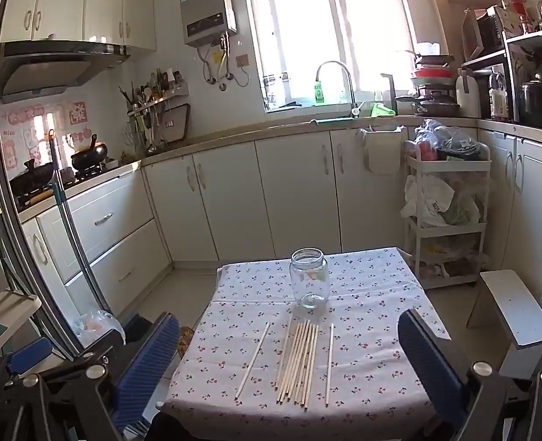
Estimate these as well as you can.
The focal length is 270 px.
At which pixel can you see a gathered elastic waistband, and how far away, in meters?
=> I can't answer that: there isn't a gathered elastic waistband in the photo.
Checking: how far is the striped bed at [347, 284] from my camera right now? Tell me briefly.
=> I can't spot any striped bed.
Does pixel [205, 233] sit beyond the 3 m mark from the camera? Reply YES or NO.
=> NO
